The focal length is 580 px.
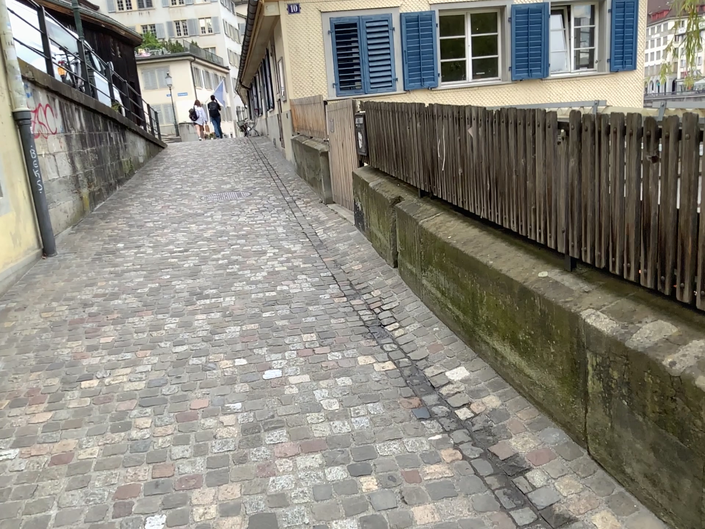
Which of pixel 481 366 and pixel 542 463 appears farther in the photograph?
pixel 481 366

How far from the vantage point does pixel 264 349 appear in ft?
11.2

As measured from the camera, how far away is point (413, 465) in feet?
7.60

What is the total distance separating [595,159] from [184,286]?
11.0 ft

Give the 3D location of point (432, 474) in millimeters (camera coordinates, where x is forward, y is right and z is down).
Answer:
(2264, 333, 810)

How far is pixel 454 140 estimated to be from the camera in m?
3.37

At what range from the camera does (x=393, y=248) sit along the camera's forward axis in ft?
14.8

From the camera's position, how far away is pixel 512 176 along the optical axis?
276cm

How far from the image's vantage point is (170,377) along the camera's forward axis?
3.14 m

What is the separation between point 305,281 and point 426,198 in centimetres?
115

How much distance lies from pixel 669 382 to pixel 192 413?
2.01 meters

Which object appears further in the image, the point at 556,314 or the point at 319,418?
the point at 319,418

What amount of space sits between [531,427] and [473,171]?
140 centimetres

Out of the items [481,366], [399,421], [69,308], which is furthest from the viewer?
[69,308]

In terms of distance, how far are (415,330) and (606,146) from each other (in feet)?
5.70

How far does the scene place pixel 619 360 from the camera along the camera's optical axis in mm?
1932

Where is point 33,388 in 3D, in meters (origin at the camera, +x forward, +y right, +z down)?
(3.05, -1.63, 0.64)

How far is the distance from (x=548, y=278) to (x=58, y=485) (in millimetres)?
2144

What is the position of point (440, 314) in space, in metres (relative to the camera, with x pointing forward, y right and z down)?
(3.56, 0.57, 0.30)

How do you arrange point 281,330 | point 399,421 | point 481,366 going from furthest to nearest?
point 281,330
point 481,366
point 399,421

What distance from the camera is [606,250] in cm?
215

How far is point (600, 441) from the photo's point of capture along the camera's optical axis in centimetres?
213

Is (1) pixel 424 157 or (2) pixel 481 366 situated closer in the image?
(2) pixel 481 366
